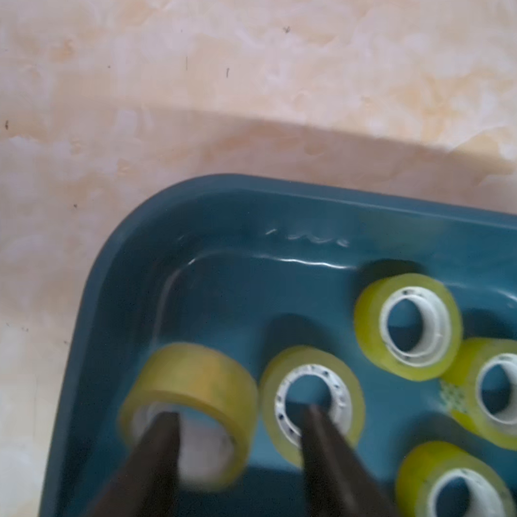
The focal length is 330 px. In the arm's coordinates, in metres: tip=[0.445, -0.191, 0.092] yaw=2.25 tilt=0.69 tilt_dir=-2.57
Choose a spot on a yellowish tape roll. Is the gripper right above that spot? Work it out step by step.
Yellowish tape roll: pixel (435, 465)
Going straight down, the gripper lands at: (239, 427)
Gap right in the picture ≈ 0.098 m
Gap up in the picture ≈ -0.034 m
Picture right, in the arm's axes = (cos(yaw), sin(yaw)) = (cos(2.25), sin(2.25)) = (-0.628, 0.778)
Picture up, in the arm's axes = (-sin(yaw), cos(yaw)) = (-0.778, -0.628)
Move = gap right * picture right + gap up * picture up = 0.098 * (-0.628, 0.778) + (-0.034) * (-0.778, -0.628) = (-0.035, 0.098) m
Target = tip + move = (0.445, -0.191) + (-0.035, 0.098) = (0.410, -0.093) m
Length of the move = sqrt((-0.035)^2 + 0.098^2) = 0.104 m
Lined up (within 0.02 m)? 0.104 >= 0.02, so no
